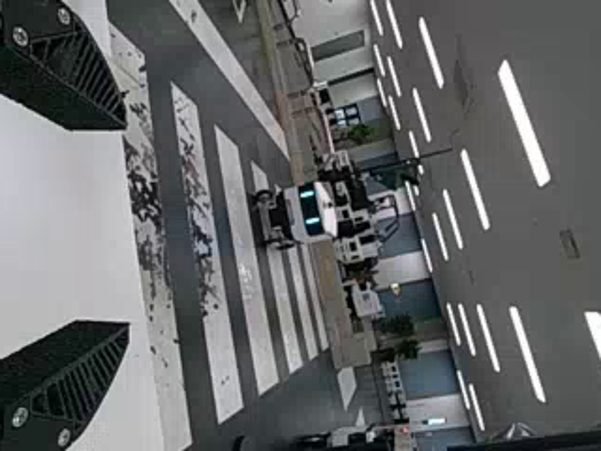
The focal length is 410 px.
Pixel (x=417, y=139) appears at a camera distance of 33 feet.
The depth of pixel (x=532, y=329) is 17 feet.
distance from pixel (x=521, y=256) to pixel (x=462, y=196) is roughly 8 feet
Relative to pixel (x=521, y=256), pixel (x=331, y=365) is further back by 4 feet.
